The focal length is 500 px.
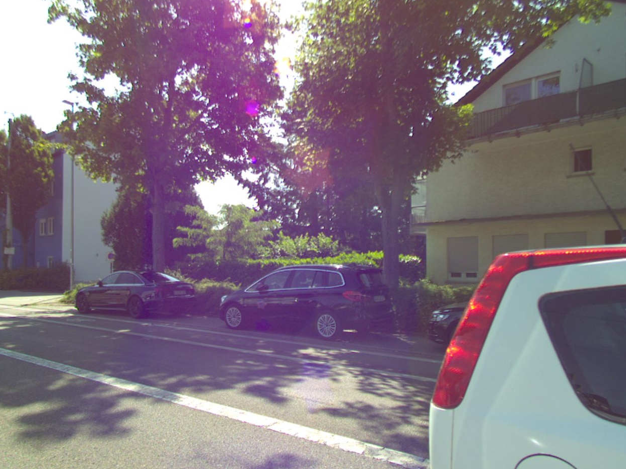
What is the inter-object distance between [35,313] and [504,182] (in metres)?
17.5

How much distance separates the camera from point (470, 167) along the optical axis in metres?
20.3

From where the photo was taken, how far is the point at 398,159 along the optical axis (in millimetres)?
12734

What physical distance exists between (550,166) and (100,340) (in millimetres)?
15746

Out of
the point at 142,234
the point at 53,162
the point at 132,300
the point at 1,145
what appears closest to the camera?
the point at 132,300

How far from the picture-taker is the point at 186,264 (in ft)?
82.0

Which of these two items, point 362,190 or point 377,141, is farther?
point 362,190

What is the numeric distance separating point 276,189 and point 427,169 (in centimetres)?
2688

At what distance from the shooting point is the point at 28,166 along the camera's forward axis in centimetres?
3021

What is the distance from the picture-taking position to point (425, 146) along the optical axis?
41.0 feet

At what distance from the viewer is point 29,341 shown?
29.9 feet

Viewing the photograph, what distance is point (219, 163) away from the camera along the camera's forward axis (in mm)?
20024

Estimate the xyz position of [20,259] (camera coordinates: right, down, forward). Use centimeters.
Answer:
(-2126, 176, 3437)

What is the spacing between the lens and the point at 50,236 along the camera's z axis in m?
33.9

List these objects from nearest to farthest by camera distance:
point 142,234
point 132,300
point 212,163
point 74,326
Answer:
point 74,326 < point 132,300 < point 212,163 < point 142,234

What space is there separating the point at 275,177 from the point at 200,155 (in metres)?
20.4

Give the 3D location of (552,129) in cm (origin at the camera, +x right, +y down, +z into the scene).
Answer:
(759, -326, 1724)

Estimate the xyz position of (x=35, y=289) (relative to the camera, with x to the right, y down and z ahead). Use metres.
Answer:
(-18.19, 3.49, 30.96)

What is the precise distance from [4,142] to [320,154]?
26.8 metres

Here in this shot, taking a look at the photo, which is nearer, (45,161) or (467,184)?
(467,184)

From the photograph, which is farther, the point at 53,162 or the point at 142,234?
the point at 53,162

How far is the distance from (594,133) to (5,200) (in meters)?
31.6

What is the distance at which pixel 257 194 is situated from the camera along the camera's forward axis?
36.1m
